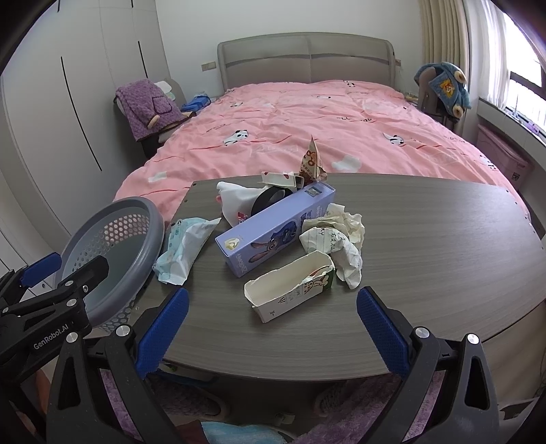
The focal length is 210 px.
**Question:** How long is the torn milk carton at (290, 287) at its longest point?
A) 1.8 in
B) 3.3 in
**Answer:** B

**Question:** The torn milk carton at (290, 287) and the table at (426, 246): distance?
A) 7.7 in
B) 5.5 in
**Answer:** A

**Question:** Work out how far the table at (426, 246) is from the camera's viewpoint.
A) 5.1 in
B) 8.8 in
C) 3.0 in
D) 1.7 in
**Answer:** B

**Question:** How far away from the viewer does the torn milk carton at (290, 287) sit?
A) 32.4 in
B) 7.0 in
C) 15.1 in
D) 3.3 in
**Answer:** B

